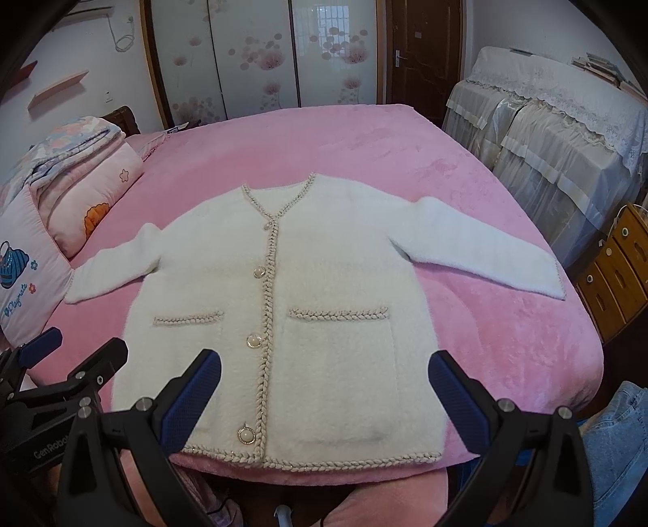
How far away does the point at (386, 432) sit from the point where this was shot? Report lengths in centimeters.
About 25.0 cm.
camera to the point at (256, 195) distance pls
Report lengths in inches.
Roughly 23.0 in from the viewpoint.
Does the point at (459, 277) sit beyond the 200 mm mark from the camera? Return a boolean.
True
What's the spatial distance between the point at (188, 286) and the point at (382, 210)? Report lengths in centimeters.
Roughly 41.4 cm.
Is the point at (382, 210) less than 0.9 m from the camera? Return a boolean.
True
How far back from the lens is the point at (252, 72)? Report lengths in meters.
Approximately 1.511 m.
